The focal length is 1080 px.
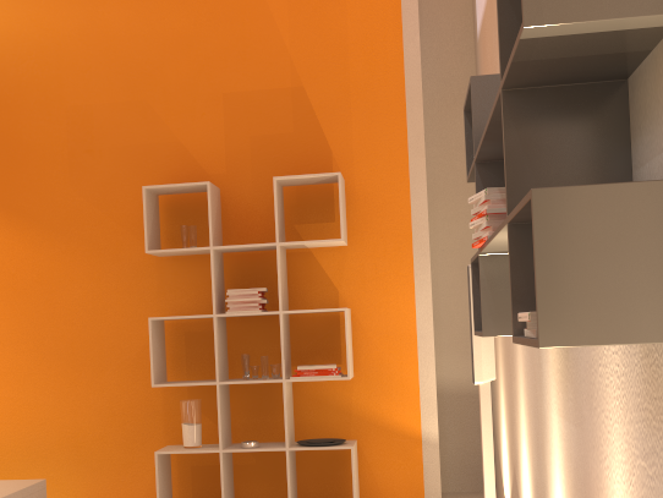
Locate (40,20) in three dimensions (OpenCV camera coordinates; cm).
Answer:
(-187, -147, 697)

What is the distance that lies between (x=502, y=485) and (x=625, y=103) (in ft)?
14.3

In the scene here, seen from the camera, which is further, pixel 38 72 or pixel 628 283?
pixel 38 72

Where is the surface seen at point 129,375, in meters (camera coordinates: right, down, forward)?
(-1.28, 0.80, 6.77)

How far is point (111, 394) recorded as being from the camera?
677cm

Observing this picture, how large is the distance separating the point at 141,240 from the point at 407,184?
1.70 meters

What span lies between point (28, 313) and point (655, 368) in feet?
17.6

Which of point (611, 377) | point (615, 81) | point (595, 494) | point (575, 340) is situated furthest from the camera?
point (595, 494)

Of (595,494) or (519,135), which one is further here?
(595,494)

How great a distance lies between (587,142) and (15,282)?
17.2 ft

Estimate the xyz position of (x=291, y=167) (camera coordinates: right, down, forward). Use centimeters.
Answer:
(-25, -50, 678)

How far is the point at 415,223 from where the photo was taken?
6.69 metres

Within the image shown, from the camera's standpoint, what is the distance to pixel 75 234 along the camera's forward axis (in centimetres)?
685

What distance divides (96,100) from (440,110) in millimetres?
2230

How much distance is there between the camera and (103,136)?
6.88 m

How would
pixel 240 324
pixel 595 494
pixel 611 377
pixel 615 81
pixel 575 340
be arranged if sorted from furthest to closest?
pixel 240 324
pixel 595 494
pixel 611 377
pixel 615 81
pixel 575 340

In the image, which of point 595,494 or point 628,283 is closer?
point 628,283

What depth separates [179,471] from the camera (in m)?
6.70

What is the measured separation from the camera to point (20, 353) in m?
6.83

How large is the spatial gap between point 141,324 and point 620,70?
4957 mm

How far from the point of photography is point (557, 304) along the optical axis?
1.82 meters

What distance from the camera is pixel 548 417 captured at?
3915mm

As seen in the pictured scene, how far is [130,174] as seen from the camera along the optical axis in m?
6.85
